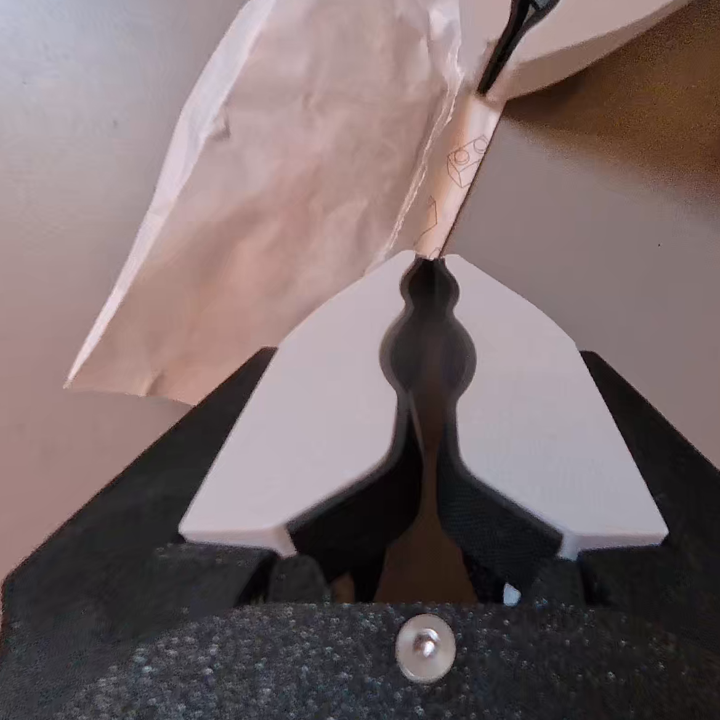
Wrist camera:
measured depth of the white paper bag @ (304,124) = 117 millimetres.
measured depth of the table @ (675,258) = 147 millimetres.
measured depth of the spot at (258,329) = 136 millimetres.
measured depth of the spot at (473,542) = 74 millimetres.
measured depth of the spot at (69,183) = 132 millimetres.
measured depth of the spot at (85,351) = 118 millimetres.
